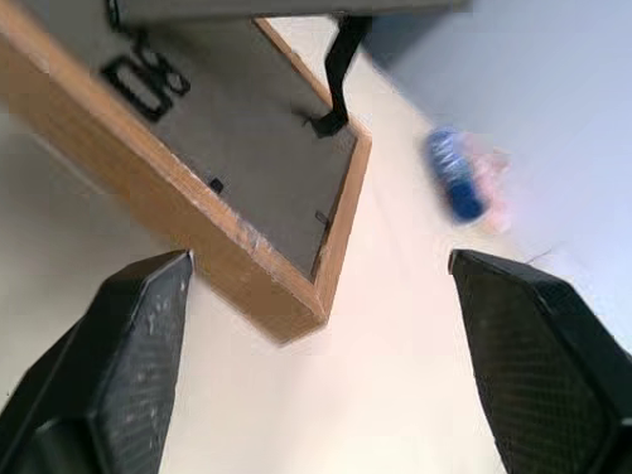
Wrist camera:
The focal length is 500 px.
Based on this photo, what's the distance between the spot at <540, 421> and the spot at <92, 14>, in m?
Just about 0.130 m.
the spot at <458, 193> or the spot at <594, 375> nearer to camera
The spot at <594, 375> is closer to the camera.
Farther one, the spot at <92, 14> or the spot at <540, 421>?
The spot at <92, 14> is further.
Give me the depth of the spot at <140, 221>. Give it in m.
Depth: 0.119 m.
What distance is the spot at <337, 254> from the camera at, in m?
That's 0.172 m.
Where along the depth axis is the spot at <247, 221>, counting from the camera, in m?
Depth: 0.132 m.
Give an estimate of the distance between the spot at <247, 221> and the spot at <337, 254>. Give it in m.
0.048 m
